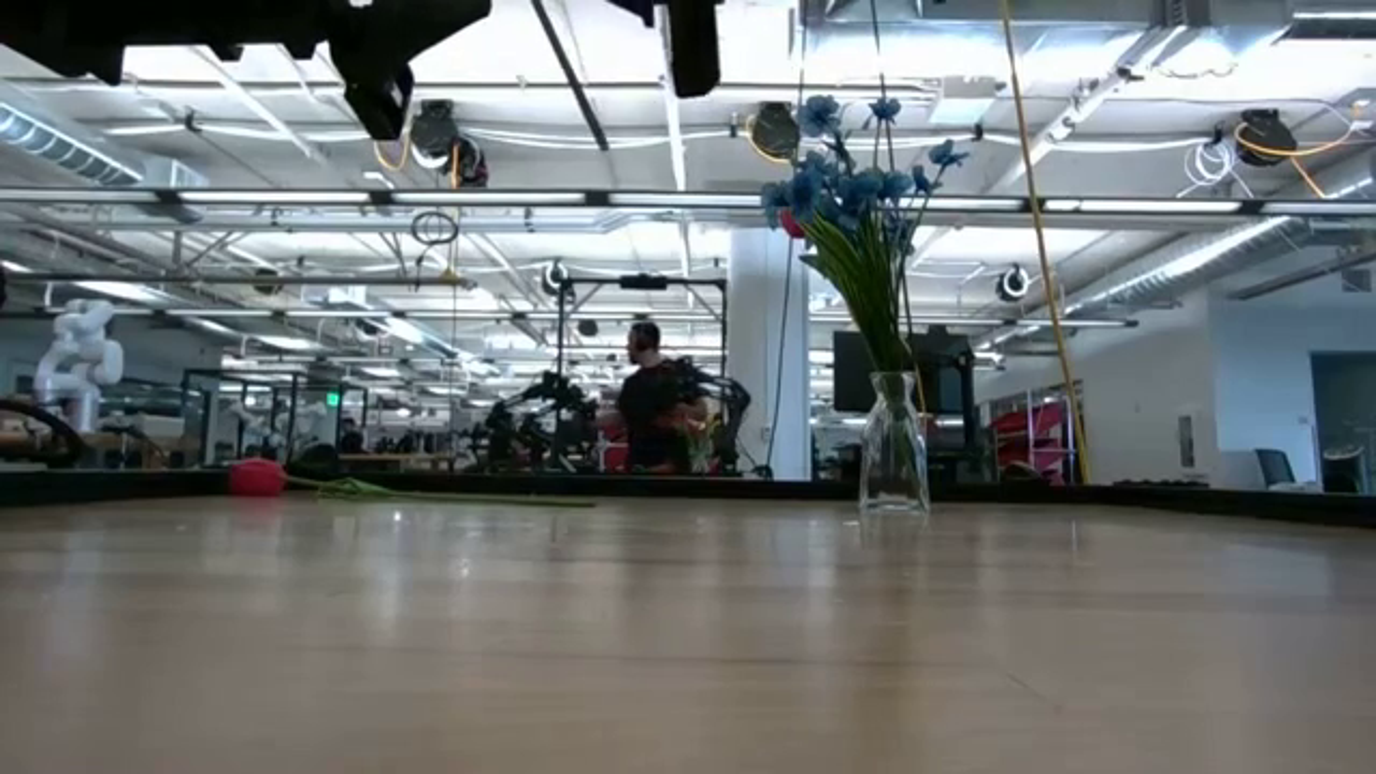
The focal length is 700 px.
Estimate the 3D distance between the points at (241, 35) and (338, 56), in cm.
4.6
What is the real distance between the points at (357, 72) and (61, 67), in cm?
17.3
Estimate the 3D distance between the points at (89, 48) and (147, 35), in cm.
2.8
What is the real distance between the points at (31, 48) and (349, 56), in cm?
17.2
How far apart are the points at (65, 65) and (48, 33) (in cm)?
5.0
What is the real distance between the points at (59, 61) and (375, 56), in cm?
18.7
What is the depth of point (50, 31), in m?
0.353
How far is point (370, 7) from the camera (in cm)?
38.8
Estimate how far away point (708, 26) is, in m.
0.375
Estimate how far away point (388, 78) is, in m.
0.399
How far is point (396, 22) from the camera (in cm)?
38.0
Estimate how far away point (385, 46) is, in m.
0.376
